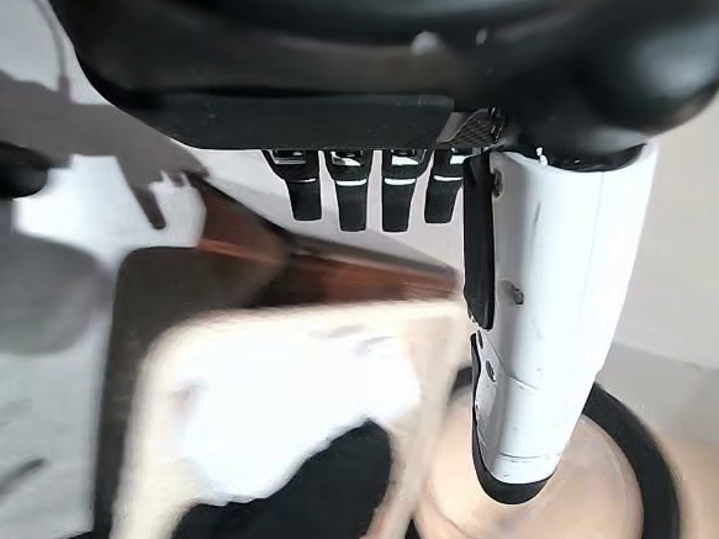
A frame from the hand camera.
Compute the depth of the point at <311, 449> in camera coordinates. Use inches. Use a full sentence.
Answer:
The z-distance from the camera to the point at <311, 449> is 14.7 inches.
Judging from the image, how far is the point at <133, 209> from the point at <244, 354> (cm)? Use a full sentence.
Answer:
The real-world distance between the point at <133, 209> and the point at <244, 354> is approximately 37.8 centimetres.
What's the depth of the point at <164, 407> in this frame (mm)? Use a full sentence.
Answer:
The depth of the point at <164, 407> is 278 millimetres.
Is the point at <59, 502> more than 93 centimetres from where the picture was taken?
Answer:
No
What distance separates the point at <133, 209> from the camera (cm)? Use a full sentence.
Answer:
The point at <133, 209> sits 56.6 centimetres from the camera.
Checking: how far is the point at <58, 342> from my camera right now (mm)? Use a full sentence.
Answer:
The estimated depth of the point at <58, 342> from the camera is 542 millimetres.
